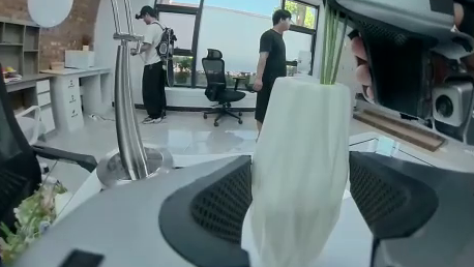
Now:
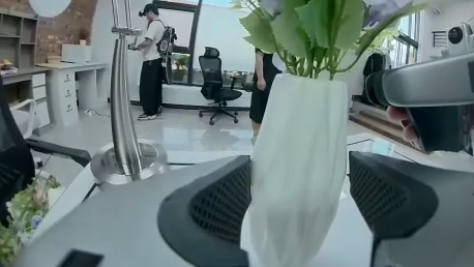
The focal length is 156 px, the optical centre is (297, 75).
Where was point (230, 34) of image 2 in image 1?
[232, 35]
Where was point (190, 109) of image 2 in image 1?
[195, 111]
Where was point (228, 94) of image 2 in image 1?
[231, 95]
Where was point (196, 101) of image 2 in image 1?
[200, 103]
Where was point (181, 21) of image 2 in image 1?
[183, 24]
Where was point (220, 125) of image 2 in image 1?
[225, 127]
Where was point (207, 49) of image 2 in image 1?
[210, 51]
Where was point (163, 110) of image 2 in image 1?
[167, 113]
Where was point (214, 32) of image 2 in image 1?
[216, 34]
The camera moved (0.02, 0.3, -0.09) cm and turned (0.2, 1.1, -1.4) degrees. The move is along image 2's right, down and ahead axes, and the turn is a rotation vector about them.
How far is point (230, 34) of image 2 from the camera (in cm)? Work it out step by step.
In image 1: (232, 35)
Lens distortion: small
With the camera's turn undone = (232, 35) rotated by (-0.2, -1.1, 1.4) degrees = (230, 34)
Shift in x = 230 - 230 = 0 px, too small to triangulate
Depth by eye ≈ 291.3 cm
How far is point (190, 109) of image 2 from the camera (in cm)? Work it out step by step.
In image 1: (195, 111)
Lens distortion: too large to triangulate
Depth by eye ≈ 250.0 cm
